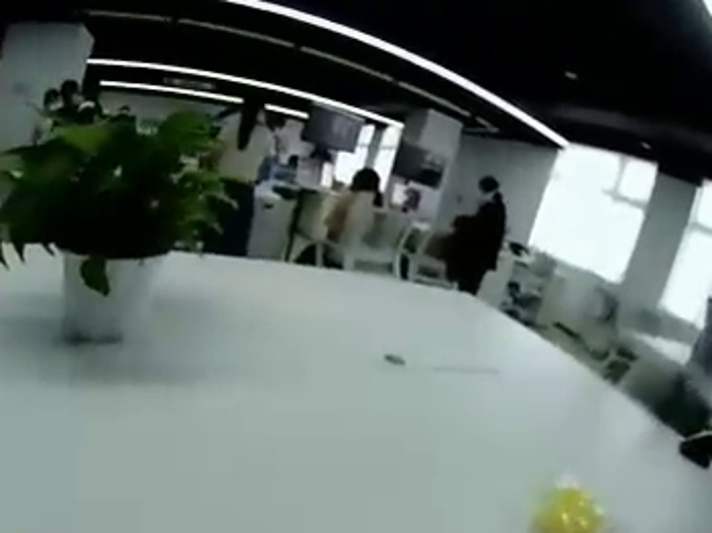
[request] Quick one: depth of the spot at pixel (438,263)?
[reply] 336.6 centimetres.
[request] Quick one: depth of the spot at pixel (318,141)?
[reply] 348.1 centimetres.
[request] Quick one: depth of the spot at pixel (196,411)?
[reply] 43.4 centimetres.
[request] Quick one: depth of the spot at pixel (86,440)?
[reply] 32.9 centimetres.
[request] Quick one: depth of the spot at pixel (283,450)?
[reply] 41.4 centimetres.
